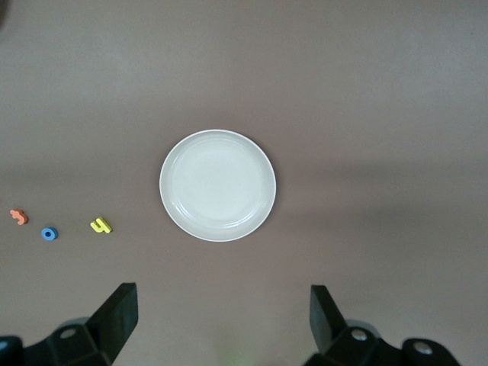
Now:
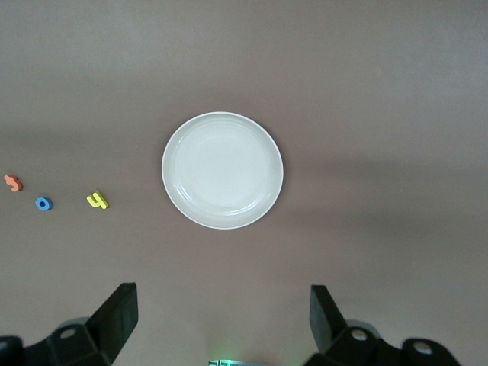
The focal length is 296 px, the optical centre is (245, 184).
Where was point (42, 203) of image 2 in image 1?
[48, 234]
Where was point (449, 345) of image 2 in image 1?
[459, 337]
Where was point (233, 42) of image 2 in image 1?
[216, 64]
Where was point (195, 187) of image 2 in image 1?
[193, 203]
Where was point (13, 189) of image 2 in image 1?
[19, 222]
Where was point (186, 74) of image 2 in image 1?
[175, 98]
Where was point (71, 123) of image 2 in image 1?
[70, 154]
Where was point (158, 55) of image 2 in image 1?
[147, 83]
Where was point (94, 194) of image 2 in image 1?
[97, 219]
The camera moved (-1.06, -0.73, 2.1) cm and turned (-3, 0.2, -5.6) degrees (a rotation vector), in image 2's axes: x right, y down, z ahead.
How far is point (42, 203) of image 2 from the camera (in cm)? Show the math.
Match in image 1: (48, 234)
Lens distortion: small
Without the rotation = (48, 234) rotated by (3, -0.2, 5.6) degrees = (44, 199)
Shift in y = 199 − 203 = -4 px, too small to triangulate
Depth ≈ 53.8 cm
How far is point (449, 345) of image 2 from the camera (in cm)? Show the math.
Match in image 1: (459, 337)
Lens distortion: small
Without the rotation = (459, 337) rotated by (3, -0.2, 5.6) degrees = (437, 337)
Shift in x = 437 − 449 = -12 px
Pixels from centre = 437 − 245 = 192 px
Depth = (focal length × move right − pixels from centre × move ahead) ÷ shift = (296 × (-1.06) − 192 × 2.1) ÷ (-12) = (-313.76 − 403.2) ÷ (-12) = -716.96 ÷ (-12) = 59.7 cm
